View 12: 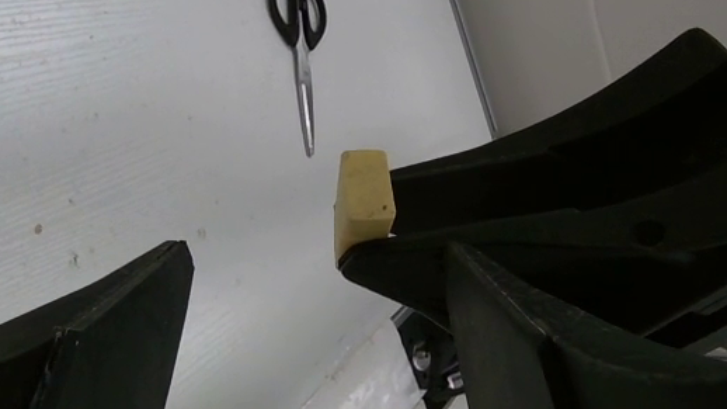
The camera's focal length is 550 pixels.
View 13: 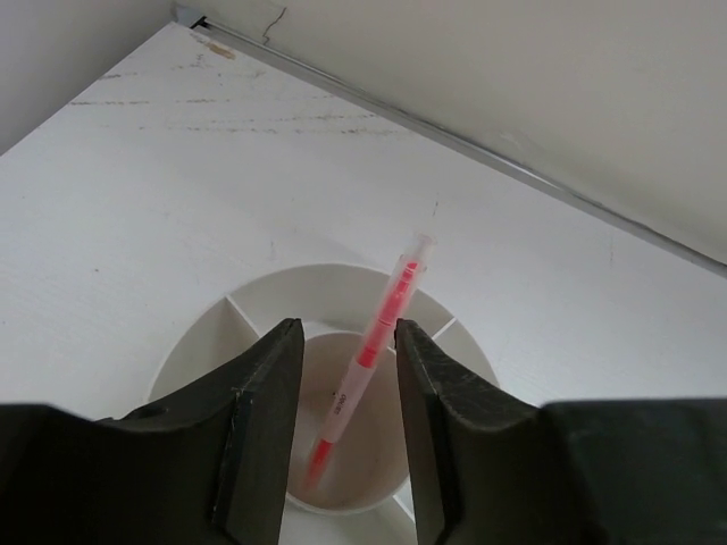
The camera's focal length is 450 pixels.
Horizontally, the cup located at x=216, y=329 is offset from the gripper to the left.
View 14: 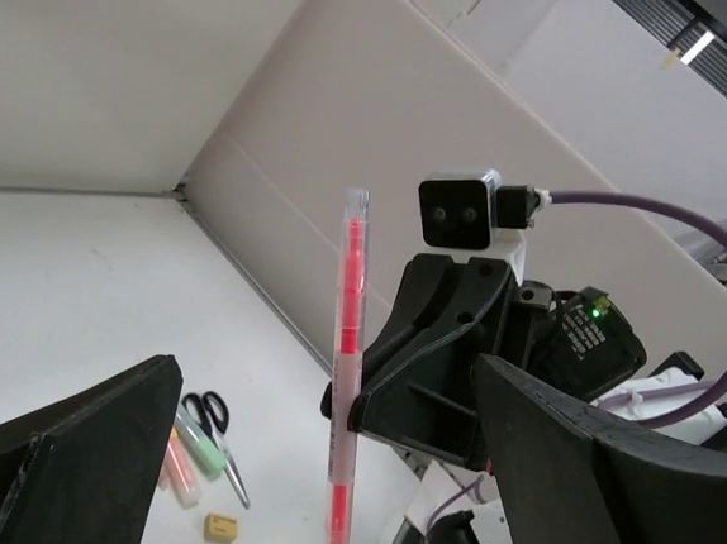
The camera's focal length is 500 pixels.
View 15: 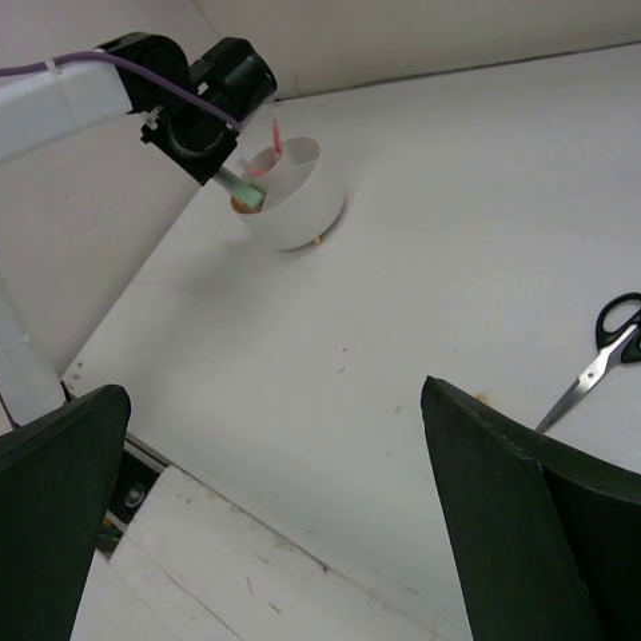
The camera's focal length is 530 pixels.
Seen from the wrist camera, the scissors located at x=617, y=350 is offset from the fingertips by 27.8cm to the right.
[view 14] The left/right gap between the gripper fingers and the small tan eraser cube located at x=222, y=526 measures 12.4cm to the left.
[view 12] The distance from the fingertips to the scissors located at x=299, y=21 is 37.6cm.
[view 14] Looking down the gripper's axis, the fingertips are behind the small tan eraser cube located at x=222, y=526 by 6.8cm.
